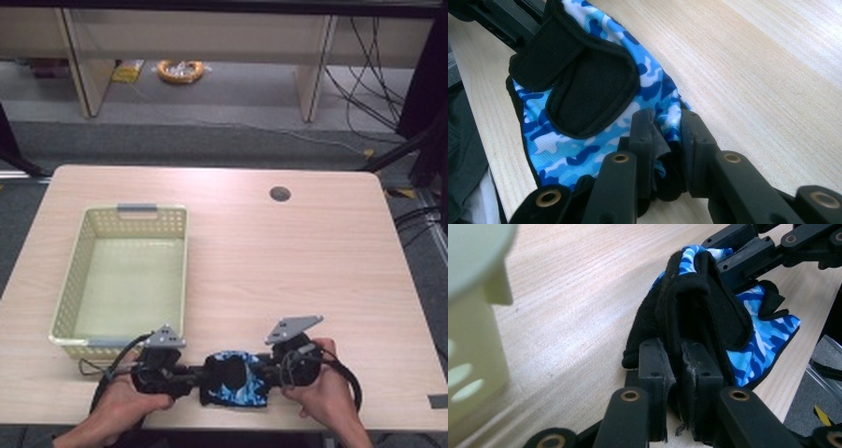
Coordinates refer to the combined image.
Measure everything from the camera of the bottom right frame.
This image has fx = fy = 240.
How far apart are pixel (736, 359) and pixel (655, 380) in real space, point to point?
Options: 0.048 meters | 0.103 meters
0.048 meters
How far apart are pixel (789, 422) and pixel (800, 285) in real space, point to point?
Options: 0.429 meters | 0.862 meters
0.862 meters
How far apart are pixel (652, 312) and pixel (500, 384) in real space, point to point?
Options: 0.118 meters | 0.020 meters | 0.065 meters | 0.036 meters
0.065 meters
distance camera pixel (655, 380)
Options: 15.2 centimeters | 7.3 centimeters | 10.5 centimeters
7.3 centimeters
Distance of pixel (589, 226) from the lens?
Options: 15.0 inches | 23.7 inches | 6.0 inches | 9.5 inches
6.0 inches
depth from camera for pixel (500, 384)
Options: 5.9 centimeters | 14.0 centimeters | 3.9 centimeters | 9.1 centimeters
9.1 centimeters
